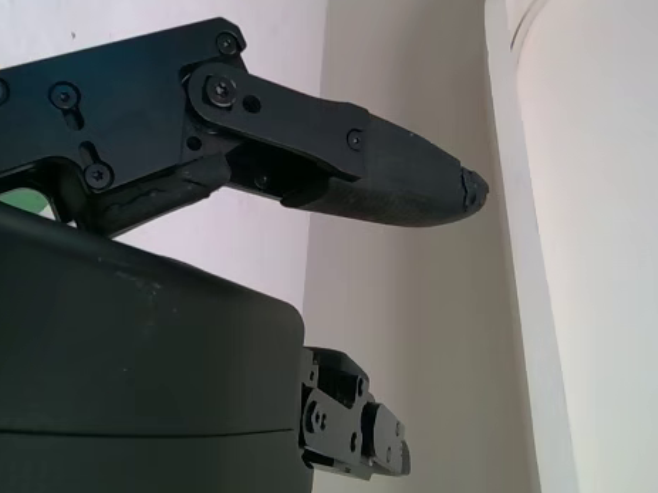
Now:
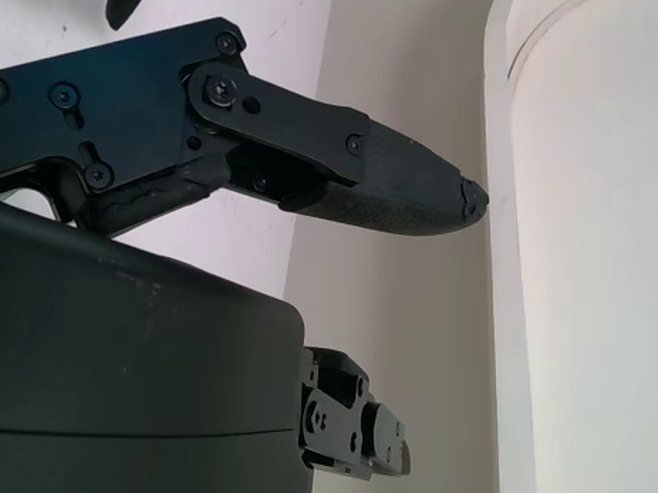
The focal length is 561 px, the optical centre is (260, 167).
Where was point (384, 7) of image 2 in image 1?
out of view
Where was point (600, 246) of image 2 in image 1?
[619, 216]
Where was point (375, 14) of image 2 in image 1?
[372, 1]
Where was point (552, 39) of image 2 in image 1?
[551, 11]
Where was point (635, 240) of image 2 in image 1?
[654, 207]
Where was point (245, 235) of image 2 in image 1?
[263, 232]
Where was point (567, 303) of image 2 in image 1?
[590, 275]
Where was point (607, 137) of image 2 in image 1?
[616, 105]
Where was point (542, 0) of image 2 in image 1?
out of view
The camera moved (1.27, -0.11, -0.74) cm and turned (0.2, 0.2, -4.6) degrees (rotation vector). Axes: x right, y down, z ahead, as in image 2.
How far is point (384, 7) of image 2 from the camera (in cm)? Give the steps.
In image 1: out of view, so can't triangulate
Depth ≈ 110.8 cm
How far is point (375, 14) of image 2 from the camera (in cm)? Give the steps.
In image 1: (372, 1)
Lens distortion: small
Without the rotation = (372, 1) rotated by (-0.2, -0.2, 4.6) degrees = (383, 13)
Disparity in x = 383 − 375 = 8 px, too small to triangulate
Depth ≈ 110.1 cm
